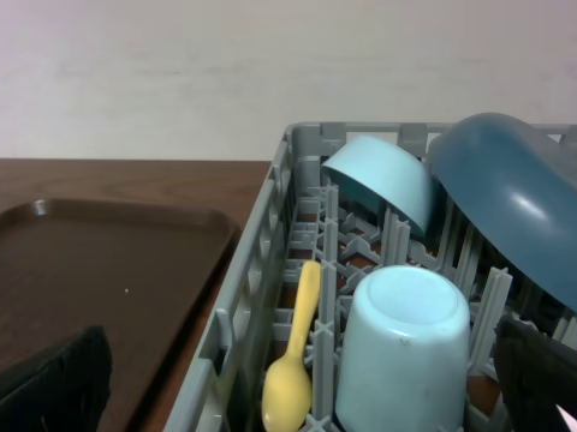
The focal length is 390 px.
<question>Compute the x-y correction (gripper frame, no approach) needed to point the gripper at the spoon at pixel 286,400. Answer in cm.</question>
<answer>Left by 0.5 centimetres and down by 13.0 centimetres</answer>
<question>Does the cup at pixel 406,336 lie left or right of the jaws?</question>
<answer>Right</answer>
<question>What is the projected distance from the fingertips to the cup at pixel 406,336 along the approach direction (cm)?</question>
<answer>6.6 centimetres</answer>
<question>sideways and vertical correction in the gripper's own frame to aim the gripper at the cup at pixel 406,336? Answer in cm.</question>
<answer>Right by 5.1 centimetres and down by 5.3 centimetres</answer>
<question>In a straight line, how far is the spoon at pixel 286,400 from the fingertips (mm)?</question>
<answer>162 millimetres</answer>
